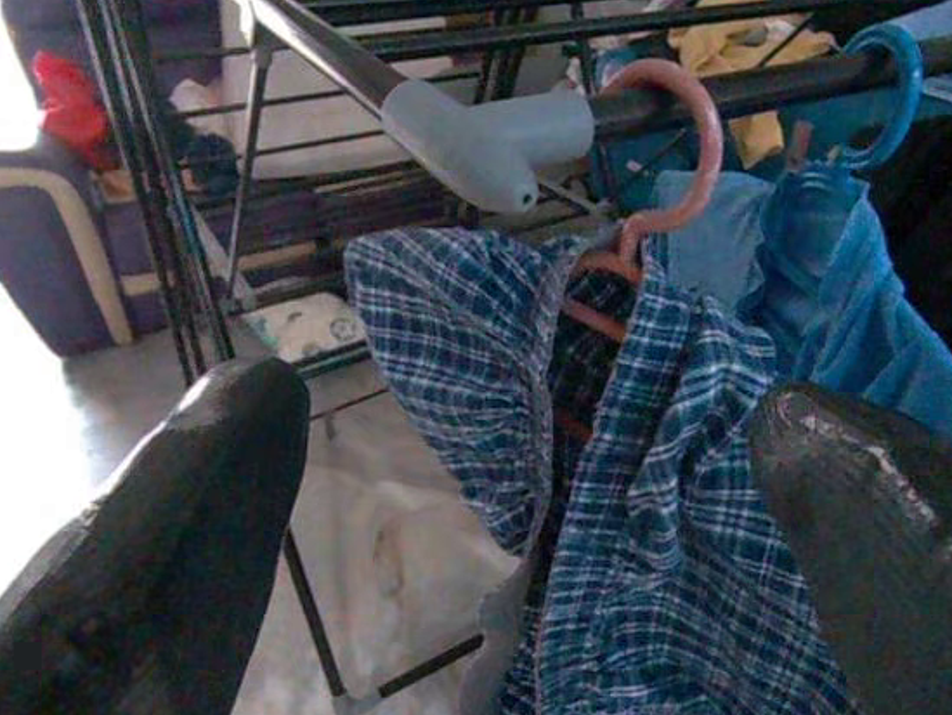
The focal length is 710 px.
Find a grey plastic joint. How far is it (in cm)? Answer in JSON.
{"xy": [488, 148], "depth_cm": 20.6}
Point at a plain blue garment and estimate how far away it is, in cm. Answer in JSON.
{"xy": [791, 255], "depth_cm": 39.6}
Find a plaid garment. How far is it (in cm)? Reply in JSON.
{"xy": [652, 649], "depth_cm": 36.7}
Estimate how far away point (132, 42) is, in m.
0.708
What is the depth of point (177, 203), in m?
0.778
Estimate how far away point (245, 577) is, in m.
0.080
